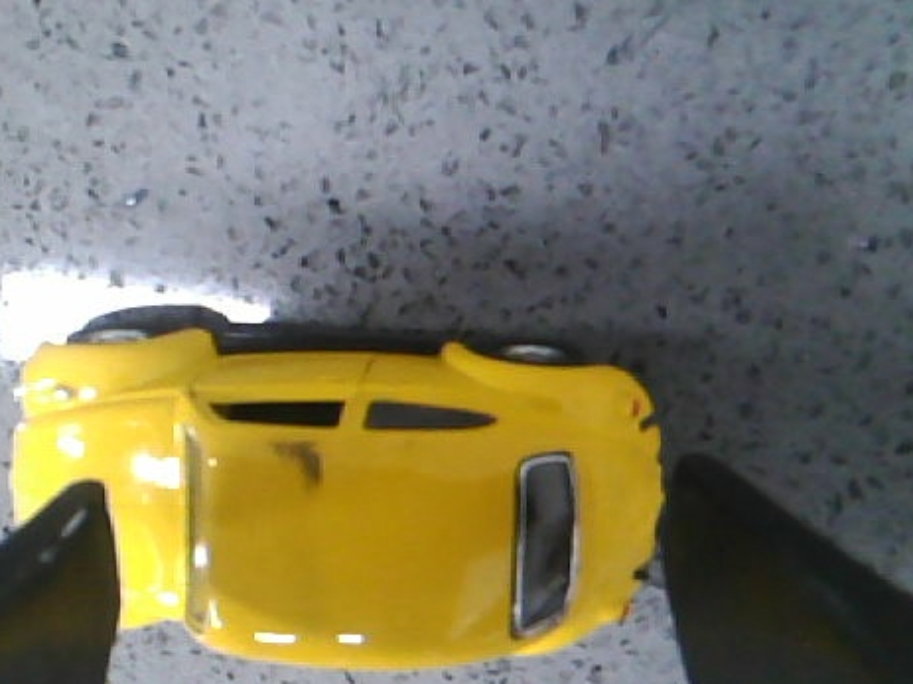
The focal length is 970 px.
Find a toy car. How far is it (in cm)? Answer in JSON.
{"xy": [334, 497], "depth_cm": 13.4}
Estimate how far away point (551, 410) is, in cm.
14.3
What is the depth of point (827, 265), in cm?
15.9
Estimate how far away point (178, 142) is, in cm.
16.6
